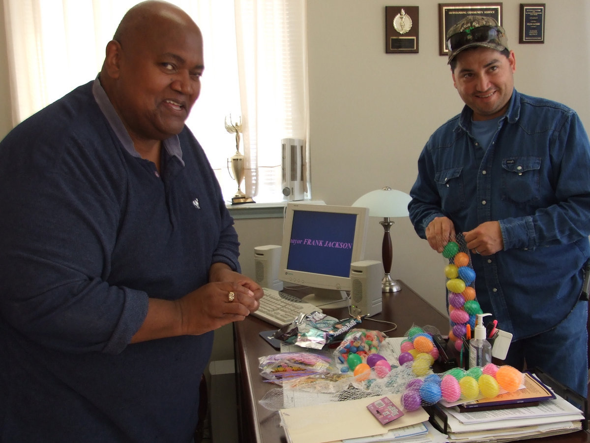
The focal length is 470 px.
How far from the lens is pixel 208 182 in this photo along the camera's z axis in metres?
1.30

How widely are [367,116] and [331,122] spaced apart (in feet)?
0.67

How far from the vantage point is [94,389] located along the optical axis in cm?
101

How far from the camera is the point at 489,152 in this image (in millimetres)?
1474

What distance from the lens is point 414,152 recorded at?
8.67 ft

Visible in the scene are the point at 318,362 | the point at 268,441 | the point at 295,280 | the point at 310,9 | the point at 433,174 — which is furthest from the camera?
the point at 310,9

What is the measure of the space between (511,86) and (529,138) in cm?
17

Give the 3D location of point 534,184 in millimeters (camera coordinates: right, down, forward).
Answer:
(717, -110, 1396)

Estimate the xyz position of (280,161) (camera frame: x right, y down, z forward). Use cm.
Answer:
(-9, -35, 275)

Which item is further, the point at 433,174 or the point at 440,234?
the point at 433,174

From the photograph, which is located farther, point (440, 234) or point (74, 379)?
point (440, 234)

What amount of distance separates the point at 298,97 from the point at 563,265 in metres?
1.75

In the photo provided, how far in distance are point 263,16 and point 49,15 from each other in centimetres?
117

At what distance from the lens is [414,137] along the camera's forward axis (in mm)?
2639

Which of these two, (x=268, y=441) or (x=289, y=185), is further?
(x=289, y=185)

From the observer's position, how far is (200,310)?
40.5 inches

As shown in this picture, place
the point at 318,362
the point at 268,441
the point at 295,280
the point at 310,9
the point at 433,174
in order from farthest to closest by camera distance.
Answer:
the point at 310,9 > the point at 295,280 > the point at 433,174 > the point at 318,362 > the point at 268,441

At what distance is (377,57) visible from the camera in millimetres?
2566

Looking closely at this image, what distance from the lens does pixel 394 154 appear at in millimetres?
2639

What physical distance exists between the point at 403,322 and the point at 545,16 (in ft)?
6.57

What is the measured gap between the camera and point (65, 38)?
256 centimetres

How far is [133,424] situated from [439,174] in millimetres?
1220

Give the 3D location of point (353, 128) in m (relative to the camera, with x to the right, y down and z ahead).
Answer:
(0.32, -0.52, 2.60)
